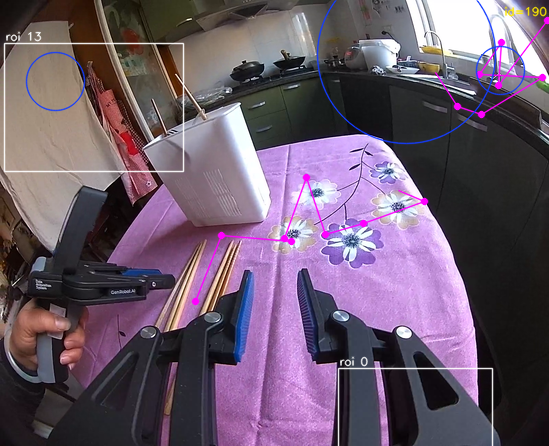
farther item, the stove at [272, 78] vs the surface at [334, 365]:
the stove at [272, 78]
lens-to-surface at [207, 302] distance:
0.23 metres
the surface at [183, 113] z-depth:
1.55 metres
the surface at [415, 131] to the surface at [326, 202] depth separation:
0.41 metres
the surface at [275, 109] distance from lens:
1.58 metres
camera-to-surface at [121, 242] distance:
0.40 metres
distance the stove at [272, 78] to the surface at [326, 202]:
1.76 metres
